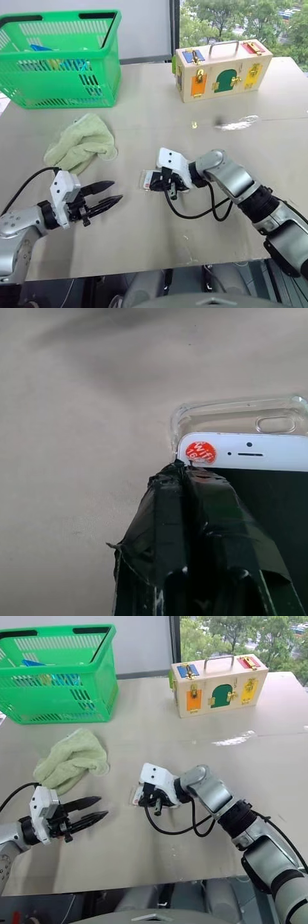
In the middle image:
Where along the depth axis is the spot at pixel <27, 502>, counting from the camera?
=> Approximately 0.119 meters.
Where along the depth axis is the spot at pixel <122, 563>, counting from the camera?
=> Approximately 0.061 meters.
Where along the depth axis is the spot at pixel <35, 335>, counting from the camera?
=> Approximately 0.163 meters.
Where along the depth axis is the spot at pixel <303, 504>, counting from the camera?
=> Approximately 0.099 meters.
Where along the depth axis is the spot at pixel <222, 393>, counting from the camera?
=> Approximately 0.126 meters.
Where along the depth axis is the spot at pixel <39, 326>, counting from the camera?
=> Approximately 0.165 meters.
